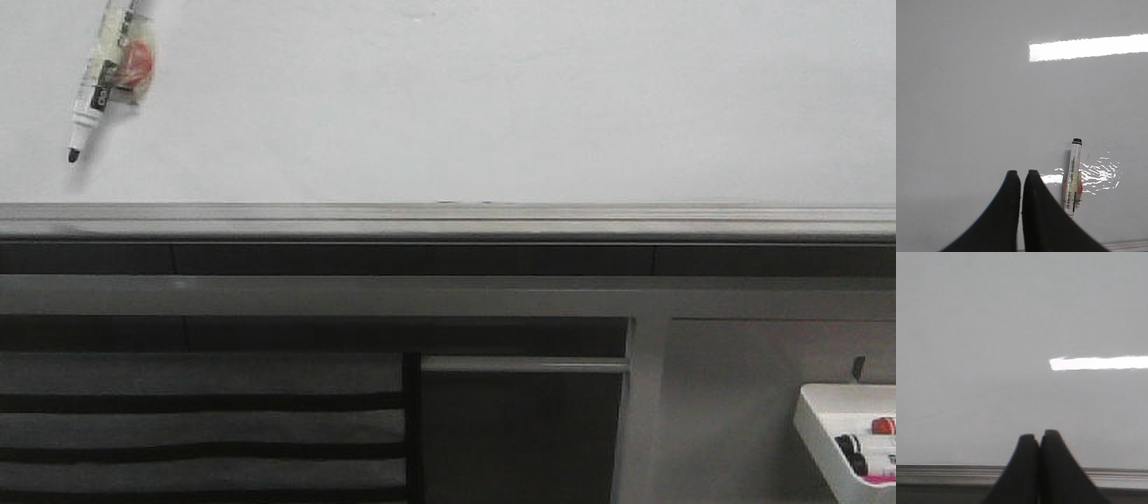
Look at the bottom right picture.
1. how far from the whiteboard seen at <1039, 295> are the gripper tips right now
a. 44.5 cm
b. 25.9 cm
b
